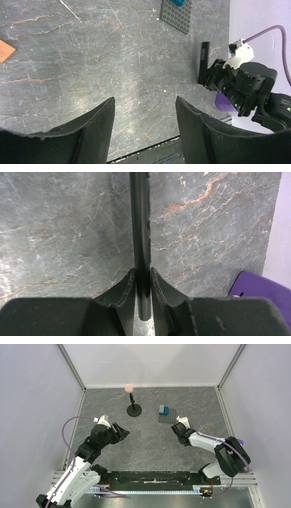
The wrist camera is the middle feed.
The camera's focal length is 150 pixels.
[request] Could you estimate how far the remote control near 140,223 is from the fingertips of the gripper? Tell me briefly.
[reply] 0.05 metres, roughly.
